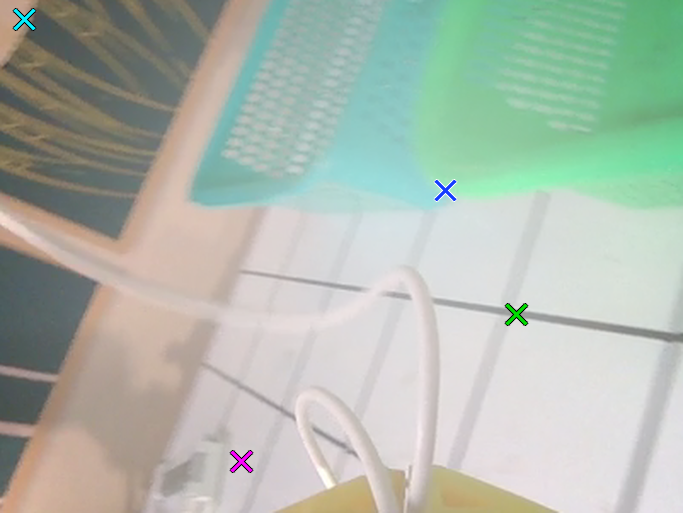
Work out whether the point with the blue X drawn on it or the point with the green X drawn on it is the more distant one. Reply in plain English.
The point with the green X drawn on it, by depth.
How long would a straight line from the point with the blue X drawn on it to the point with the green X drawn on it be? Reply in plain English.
About 112 mm.
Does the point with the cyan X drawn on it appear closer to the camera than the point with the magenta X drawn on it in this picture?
no
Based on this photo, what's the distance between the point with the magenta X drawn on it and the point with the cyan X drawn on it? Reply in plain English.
About 475 mm.
